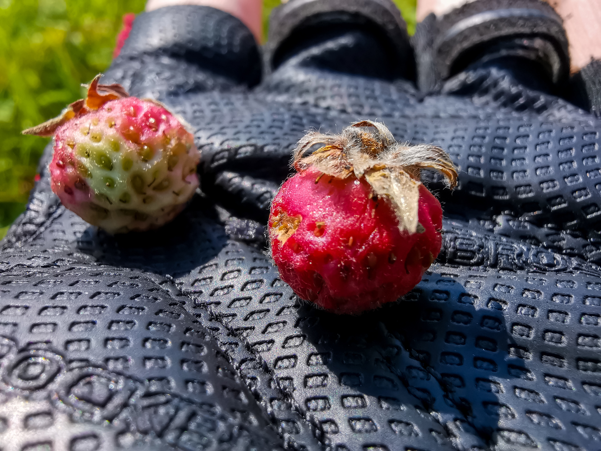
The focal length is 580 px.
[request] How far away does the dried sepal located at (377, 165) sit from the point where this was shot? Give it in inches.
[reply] About 2.2 inches.
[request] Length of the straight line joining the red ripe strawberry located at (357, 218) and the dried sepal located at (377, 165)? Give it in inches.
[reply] About 0.2 inches.
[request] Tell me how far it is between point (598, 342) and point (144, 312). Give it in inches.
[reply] About 1.9 inches.
